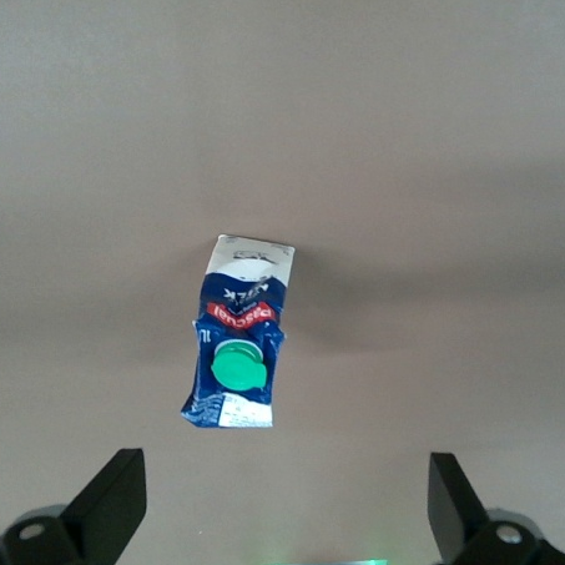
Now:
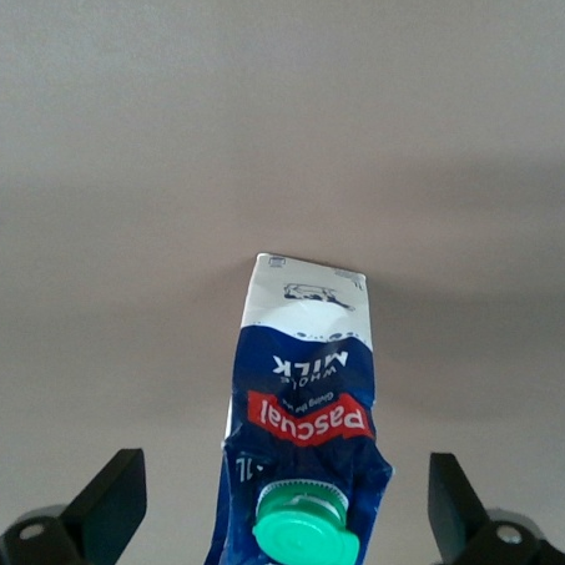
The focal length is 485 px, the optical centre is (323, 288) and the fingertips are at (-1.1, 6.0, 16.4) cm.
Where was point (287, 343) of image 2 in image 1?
[233, 282]
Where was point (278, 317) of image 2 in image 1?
[228, 268]
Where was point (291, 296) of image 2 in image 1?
[237, 257]
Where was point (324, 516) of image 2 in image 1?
[248, 356]
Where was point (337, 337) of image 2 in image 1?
[264, 278]
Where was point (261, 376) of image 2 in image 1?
[216, 297]
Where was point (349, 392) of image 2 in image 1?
[265, 301]
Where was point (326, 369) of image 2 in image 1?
[254, 293]
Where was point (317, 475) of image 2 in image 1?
[245, 339]
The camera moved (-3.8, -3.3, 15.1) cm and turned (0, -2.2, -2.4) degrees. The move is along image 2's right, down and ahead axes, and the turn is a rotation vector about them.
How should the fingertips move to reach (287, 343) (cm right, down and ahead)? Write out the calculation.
Match in image 1: (233, 282)
Lens distortion: small
With the camera's turn undone = (233, 282) rotated by (0, 2.2, 2.4) degrees = (252, 279)
Shift in y = 279 - 343 = -64 px
Pixels from centre = 279 - 288 = -9 px
Depth = (focal length * move down - pixels from centre * move ahead) / shift = (485 * (-3.3) - (-9) * 15.1) / (-64) = (-1600.5 - (-135.9)) / (-64) = -1464.6 / (-64) = 22.9 cm
Right of the camera = (x - centre x) * depth / focal length = (287 - 323) * 22.9 / 485 = -1.7 cm
Down from the camera = (y - centre y) * depth / focal length = (343 - 288) * 22.9 / 485 = 2.6 cm
Offset = (right, down, depth) - fingertips = (-1.7, 2.6, 22.9) - (-1.1, 6.0, 16.4) = (-0.6, -3.4, 6.5) cm
Is that point where the fingertips would close? no
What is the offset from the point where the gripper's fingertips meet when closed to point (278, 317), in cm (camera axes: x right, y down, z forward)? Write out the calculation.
Match in image 1: (228, 268)
Lens distortion: small
With the camera's turn undone = (228, 268) rotated by (0, 2.2, 2.4) degrees = (248, 265)
Shift in y = 265 - 317 = -52 px
Pixels from centre = 265 - 288 = -23 px
Depth = (focal length * move down - pixels from centre * move ahead) / shift = (485 * (-3.3) - (-23) * 15.1) / (-52) = (-1600.5 - (-347.3)) / (-52) = -1253.2 / (-52) = 24.1 cm
Right of the camera = (x - centre x) * depth / focal length = (278 - 323) * 24.1 / 485 = -2.2 cm
Down from the camera = (y - centre y) * depth / focal length = (317 - 288) * 24.1 / 485 = 1.4 cm
Offset = (right, down, depth) - fingertips = (-2.2, 1.4, 24.1) - (-1.1, 6.0, 16.4) = (-1.1, -4.6, 7.7) cm
Is that point where the fingertips would close? no
